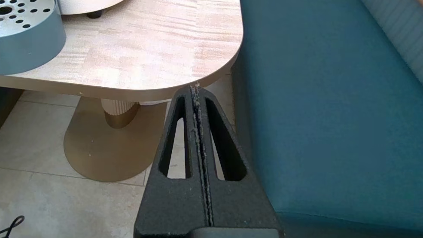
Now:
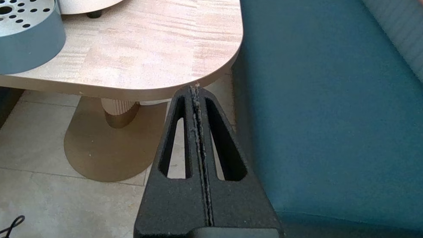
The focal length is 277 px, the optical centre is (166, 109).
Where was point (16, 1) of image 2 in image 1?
[16, 2]
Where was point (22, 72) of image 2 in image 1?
[23, 72]
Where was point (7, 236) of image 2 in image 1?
[7, 236]
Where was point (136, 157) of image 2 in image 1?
[136, 158]
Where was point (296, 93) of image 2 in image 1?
[296, 93]
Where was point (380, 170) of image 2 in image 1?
[380, 170]
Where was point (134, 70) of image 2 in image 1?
[134, 70]
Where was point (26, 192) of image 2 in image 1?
[26, 192]
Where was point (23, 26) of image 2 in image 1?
[23, 27]
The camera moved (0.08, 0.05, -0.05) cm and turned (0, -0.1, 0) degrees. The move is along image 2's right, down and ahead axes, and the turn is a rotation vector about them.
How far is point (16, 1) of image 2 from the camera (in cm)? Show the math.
Same point in image 1: (16, 2)
Lens distortion: small
Corrected for the turn = (16, 2) rotated by (0, 0.1, 0) degrees = (17, 2)
Parallax in x = 17 - 16 = 1 px, too small to triangulate
Depth: about 32.2 cm
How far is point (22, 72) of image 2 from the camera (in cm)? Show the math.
Same point in image 1: (23, 72)
Lens distortion: small
Corrected for the turn = (23, 72) rotated by (0, 0.1, 0) degrees = (24, 72)
Parallax in x = 24 - 22 = 2 px, too small to triangulate
Depth: about 31.9 cm
